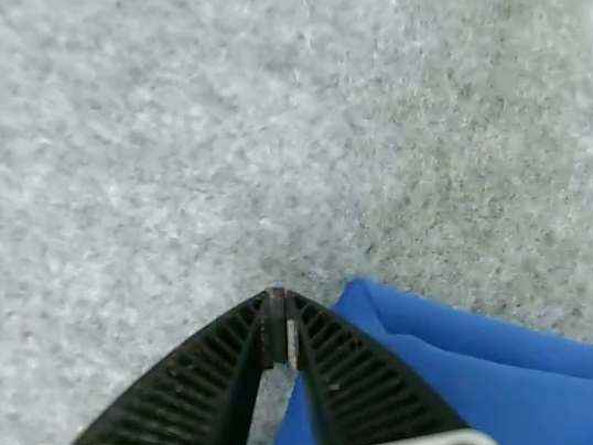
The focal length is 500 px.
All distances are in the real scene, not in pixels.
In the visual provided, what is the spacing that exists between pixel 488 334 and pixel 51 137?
123 millimetres

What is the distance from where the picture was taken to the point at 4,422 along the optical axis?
12.7 centimetres

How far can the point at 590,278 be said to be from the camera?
0.153 m

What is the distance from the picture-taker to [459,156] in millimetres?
138

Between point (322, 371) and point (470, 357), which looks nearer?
point (322, 371)

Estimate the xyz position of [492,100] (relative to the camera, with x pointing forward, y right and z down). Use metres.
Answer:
(0.138, 0.054, -0.034)

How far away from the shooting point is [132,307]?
0.411ft

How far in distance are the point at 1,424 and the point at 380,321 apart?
9.9 centimetres

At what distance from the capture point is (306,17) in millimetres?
124

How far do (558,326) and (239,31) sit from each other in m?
0.126

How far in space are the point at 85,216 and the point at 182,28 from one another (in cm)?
5.0

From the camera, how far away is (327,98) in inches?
5.03

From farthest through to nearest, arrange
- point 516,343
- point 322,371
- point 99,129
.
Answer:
point 516,343
point 99,129
point 322,371

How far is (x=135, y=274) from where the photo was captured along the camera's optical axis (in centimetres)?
12.4

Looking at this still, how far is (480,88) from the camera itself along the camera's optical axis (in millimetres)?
137

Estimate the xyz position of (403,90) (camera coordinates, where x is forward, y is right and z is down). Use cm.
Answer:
(13.2, 2.8, -3.5)

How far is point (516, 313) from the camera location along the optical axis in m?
0.148

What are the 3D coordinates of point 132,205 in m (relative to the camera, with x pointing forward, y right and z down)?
(0.122, -0.039, -0.004)

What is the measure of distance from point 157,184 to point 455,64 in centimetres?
8.4

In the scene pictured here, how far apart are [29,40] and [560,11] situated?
138mm

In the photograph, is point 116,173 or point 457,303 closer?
point 116,173

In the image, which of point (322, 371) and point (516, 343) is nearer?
point (322, 371)

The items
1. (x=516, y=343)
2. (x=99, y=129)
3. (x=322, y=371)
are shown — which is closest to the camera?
(x=322, y=371)
